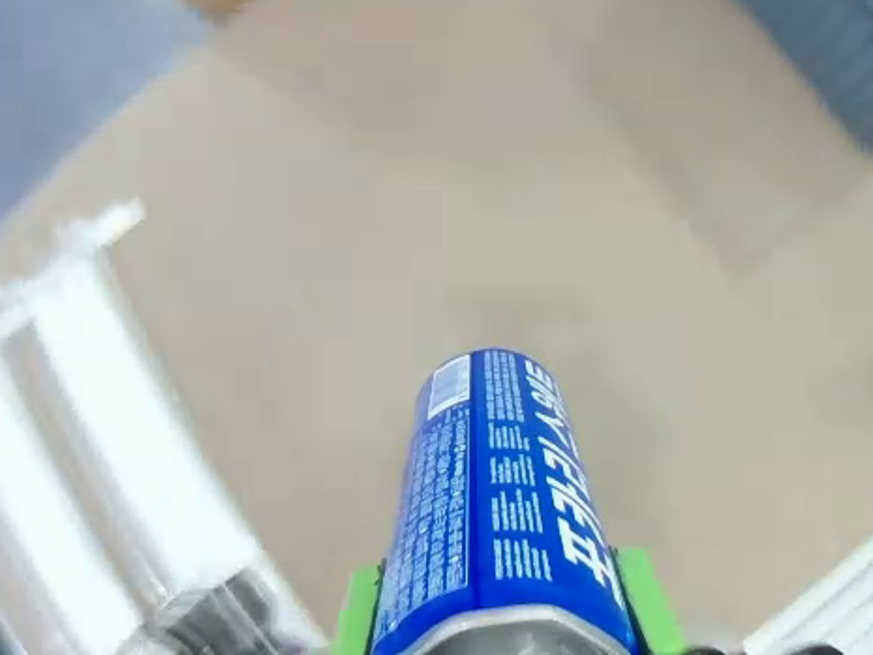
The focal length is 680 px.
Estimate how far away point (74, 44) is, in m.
1.251
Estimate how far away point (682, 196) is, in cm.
42.9
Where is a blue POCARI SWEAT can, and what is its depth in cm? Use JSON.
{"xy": [504, 650], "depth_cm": 10.6}
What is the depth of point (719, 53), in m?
0.425
